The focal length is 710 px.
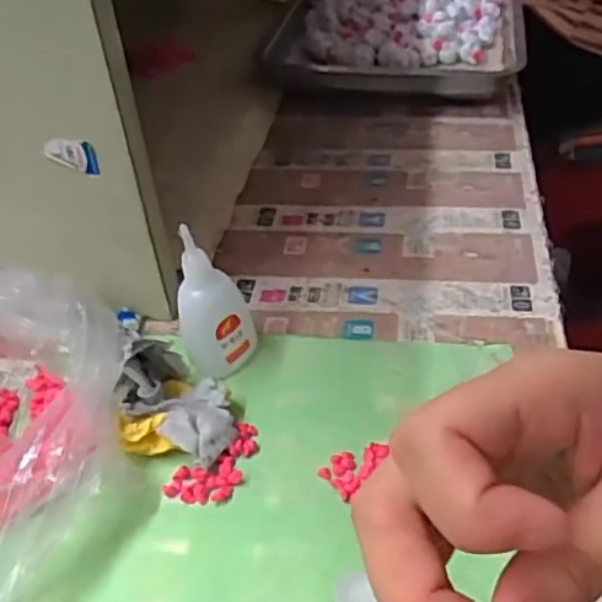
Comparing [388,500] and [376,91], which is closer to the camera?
[388,500]

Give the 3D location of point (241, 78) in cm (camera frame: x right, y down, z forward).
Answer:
(-5.5, -20.4, 69.3)

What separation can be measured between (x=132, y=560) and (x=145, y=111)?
0.438m

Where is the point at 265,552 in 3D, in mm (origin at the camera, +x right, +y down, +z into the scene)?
(-17, 123, 333)

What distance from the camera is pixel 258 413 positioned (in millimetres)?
407

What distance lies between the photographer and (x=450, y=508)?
5.79 inches

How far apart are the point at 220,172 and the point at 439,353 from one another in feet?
0.914

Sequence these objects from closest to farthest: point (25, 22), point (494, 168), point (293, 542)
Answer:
point (293, 542) → point (25, 22) → point (494, 168)

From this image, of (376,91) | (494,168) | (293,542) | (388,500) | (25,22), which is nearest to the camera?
(388,500)

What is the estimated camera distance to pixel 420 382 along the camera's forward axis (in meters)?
0.418

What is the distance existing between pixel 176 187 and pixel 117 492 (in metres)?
0.306

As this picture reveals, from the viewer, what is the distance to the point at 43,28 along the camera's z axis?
37.9cm

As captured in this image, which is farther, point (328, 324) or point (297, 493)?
point (328, 324)

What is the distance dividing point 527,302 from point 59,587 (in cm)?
32.6

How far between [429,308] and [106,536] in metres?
0.246

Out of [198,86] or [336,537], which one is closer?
[336,537]

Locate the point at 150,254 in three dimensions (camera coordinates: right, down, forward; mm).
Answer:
(-93, -27, 448)

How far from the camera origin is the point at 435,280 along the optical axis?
1.594 feet

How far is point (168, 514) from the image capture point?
1.174ft

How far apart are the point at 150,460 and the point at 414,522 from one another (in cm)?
25.3

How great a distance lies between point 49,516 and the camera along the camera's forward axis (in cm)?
32.4

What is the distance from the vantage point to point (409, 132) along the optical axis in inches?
25.09

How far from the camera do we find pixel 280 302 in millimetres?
485
